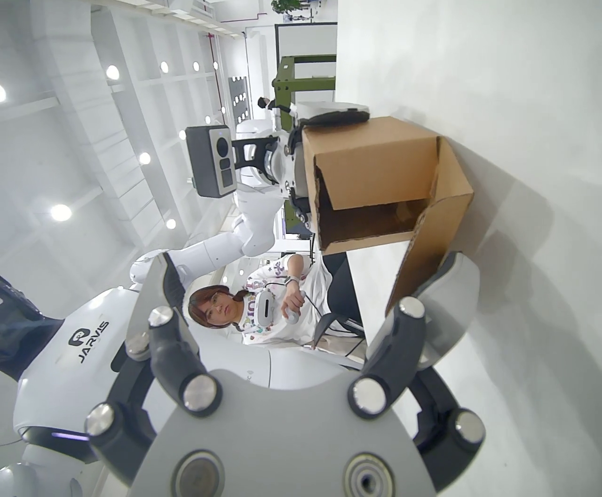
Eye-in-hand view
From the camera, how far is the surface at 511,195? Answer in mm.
87 millimetres.
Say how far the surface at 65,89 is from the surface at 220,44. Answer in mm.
4795 millimetres.
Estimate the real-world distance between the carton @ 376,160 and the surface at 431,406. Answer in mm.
117 millimetres.
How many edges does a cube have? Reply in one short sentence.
A cube has twelve edges.
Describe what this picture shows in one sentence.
A sideways view from a robot's gripper shows an open cardboard box on a white surface, with a white robot and its other arm nearby and a person in the background.
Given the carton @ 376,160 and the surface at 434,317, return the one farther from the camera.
The carton @ 376,160.
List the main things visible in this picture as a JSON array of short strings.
["cardboard box", "robot gripper", "white robot arm", "white robot body", "person", "white table", "ceiling lights", "green frame"]
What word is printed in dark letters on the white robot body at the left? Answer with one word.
JARVIS
